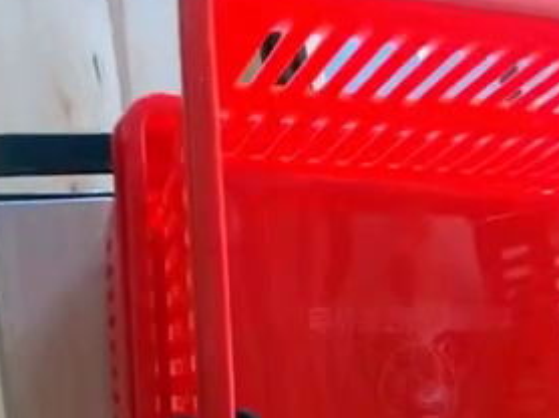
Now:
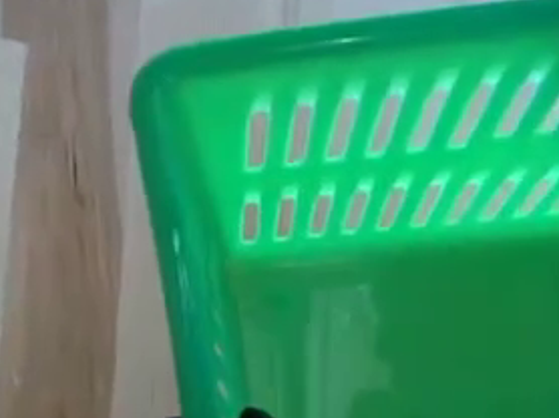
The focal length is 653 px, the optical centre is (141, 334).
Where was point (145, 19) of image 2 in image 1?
out of view
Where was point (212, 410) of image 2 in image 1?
moved
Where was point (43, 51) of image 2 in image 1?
out of view
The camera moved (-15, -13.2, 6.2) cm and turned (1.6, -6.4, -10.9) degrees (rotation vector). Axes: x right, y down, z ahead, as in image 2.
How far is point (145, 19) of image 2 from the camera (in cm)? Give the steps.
Same point in image 1: out of view, so can't triangulate
Depth ≈ 26.6 cm
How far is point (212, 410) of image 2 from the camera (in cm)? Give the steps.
Same point in image 1: it moved, so can't triangulate
Depth ≈ 8.8 cm
